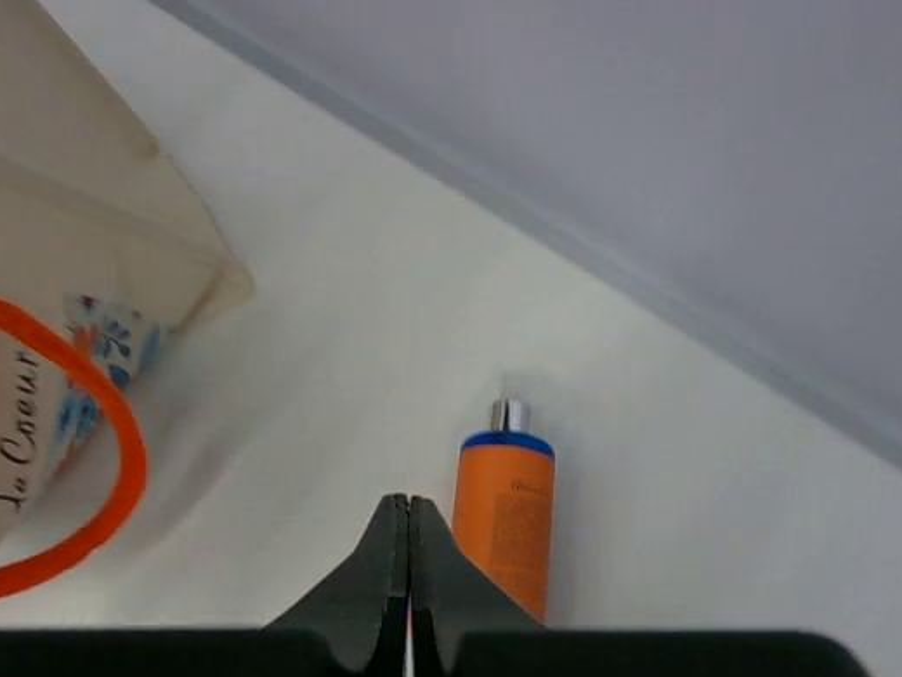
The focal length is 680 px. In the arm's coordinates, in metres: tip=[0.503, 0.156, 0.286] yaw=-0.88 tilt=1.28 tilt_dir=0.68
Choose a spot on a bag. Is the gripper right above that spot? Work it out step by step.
Bag: at (21, 190)
Spot straight below the gripper: (407, 638)
Gap right in the image ≈ -0.170 m
Gap up in the image ≈ 0.172 m
Image right, in the arm's axes = (cos(yaw), sin(yaw)) = (cos(-0.88), sin(-0.88)) = (0.637, -0.771)
Image up, in the arm's axes = (-sin(yaw), cos(yaw)) = (0.771, 0.637)
Move = gap right × image right + gap up × image up = -0.170 × (0.637, -0.771) + 0.172 × (0.771, 0.637) = (0.024, 0.241) m
Target = tip + move = (0.503, 0.156) + (0.024, 0.241) = (0.527, 0.397) m
Length of the move = √(0.024² + 0.241²) = 0.242 m
Lined up (within 0.02 m)? 0.242 ≥ 0.02, so no
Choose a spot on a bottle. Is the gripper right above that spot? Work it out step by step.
Bottle: at (507, 467)
Spot straight below the gripper: (407, 638)
Gap right in the image ≈ 0.055 m
Gap up in the image ≈ 0.082 m
Image right, in the arm's axes = (cos(yaw), sin(yaw)) = (cos(-0.88), sin(-0.88)) = (0.637, -0.771)
Image up, in the arm's axes = (-sin(yaw), cos(yaw)) = (0.771, 0.637)
Move = gap right × image right + gap up × image up = 0.055 × (0.637, -0.771) + 0.082 × (0.771, 0.637) = (0.098, 0.010) m
Target = tip + move = (0.503, 0.156) + (0.098, 0.010) = (0.601, 0.166) m
Length of the move = √(0.098² + 0.010²) = 0.099 m
Lined up (within 0.02 m)? 0.099 ≥ 0.02, so no
